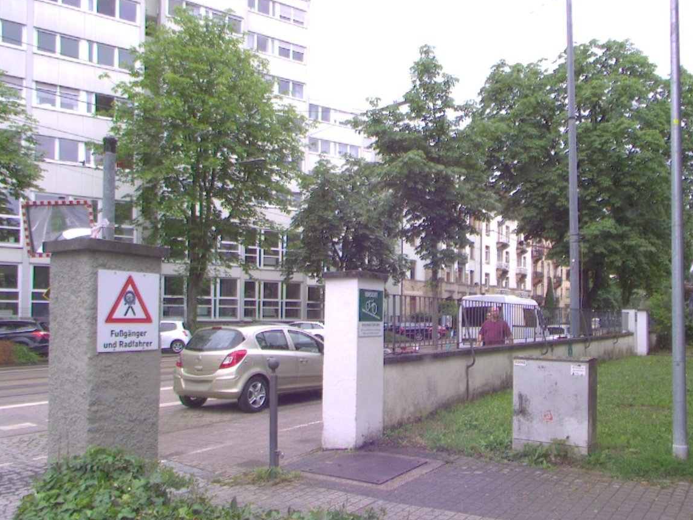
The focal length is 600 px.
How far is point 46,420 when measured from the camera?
981cm

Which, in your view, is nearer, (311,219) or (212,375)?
(212,375)

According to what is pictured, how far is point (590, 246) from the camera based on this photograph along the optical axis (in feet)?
82.1

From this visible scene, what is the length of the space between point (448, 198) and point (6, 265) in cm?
2842

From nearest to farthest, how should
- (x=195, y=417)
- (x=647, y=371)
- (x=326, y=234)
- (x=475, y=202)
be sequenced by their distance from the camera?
(x=195, y=417), (x=647, y=371), (x=475, y=202), (x=326, y=234)

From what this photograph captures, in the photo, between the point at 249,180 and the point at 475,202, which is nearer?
the point at 475,202

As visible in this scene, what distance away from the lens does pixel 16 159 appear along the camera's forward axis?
2082 cm

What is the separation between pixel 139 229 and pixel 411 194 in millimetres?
24095

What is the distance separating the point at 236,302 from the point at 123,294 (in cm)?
4004

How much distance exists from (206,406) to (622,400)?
23.9 feet

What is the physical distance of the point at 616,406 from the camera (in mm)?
8338

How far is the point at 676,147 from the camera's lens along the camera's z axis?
5.34 meters

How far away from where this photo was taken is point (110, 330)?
4107 mm

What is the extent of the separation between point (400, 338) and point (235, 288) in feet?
123

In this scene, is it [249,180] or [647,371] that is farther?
[249,180]

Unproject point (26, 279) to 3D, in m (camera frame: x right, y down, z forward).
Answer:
(-16.79, 1.05, 33.50)

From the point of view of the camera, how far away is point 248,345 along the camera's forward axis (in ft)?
34.2

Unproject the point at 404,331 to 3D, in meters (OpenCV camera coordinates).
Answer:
(0.75, 0.88, 7.56)

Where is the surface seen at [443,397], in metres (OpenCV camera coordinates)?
(1.36, 1.86, 8.16)

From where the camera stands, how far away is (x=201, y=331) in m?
11.2

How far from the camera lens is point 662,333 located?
23.9 m

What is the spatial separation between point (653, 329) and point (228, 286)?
30.7 meters

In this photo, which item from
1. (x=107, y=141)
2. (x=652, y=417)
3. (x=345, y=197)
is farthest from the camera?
(x=345, y=197)
